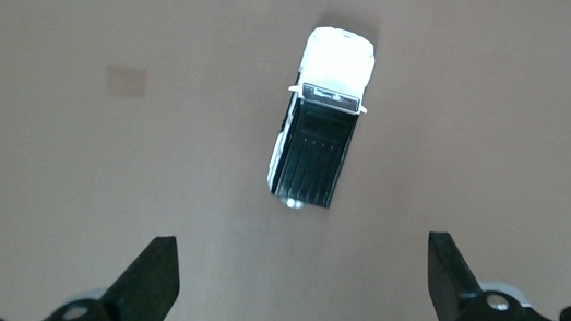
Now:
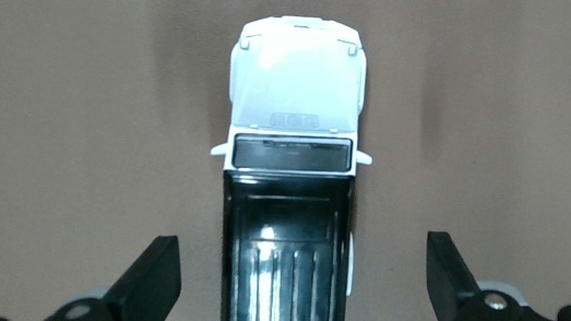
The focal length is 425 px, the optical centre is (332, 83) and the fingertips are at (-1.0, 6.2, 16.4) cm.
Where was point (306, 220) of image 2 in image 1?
[331, 130]
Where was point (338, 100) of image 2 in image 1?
[360, 81]
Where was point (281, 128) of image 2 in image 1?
[326, 85]
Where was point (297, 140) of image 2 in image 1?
[334, 93]
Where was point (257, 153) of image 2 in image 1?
[314, 93]
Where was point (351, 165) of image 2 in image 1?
[357, 109]
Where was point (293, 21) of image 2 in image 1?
[342, 32]
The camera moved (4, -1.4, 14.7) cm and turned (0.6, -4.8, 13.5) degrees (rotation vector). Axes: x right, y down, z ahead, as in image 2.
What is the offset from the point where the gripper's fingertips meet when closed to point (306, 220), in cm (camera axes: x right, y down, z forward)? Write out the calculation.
Match in image 1: (331, 130)
Lens distortion: small
With the camera's turn undone = (331, 130) rotated by (-0.6, 4.8, -13.5) degrees = (378, 129)
Disparity in y = 129 - 220 = -91 px
Pixels from centre = 129 - 83 = 46 px
Depth = (focal length · move down - pixels from centre · move ahead) / disparity = (425 · (-1.4) - 46 · 14.7) / (-91) = (-595 - 676.2) / (-91) = -1271.2 / (-91) = 14.0 cm
Right of the camera = (x - centre x) · depth / focal length = (306 - 332) · 14.0 / 425 = -0.9 cm
Down from the camera = (y - centre y) · depth / focal length = (220 - 83) · 14.0 / 425 = 4.5 cm
From the fingertips = (right, down, depth) - fingertips = (-0.9, 4.5, 14.0) - (-1.0, 6.2, 16.4) = (0.1, -1.7, -2.4) cm
If I closed now, would that point be between the fingertips? no
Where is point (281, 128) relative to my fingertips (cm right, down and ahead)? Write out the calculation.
Match in image 1: (326, 85)
Lens distortion: small
With the camera's turn undone = (326, 85) rotated by (-0.6, 4.8, -13.5) degrees = (362, 87)
Disparity in x = 362 - 281 = 81 px
Pixels from centre = 362 - 332 = 30 px
Depth = (focal length · move right - pixels from centre · move ahead) / disparity = (425 · 4 - 30 · 14.7) / 81 = (1700 - 441) / 81 = 1259 / 81 = 15.5 cm
Right of the camera = (x - centre x) · depth / focal length = (281 - 332) · 15.5 / 425 = -1.9 cm
Down from the camera = (y - centre y) · depth / focal length = (128 - 83) · 15.5 / 425 = 1.6 cm
From the fingertips = (right, down, depth) - fingertips = (-1.9, 1.6, 15.5) - (-1.0, 6.2, 16.4) = (-0.9, -4.6, -0.9) cm
If I closed now, would that point be between the fingertips? no
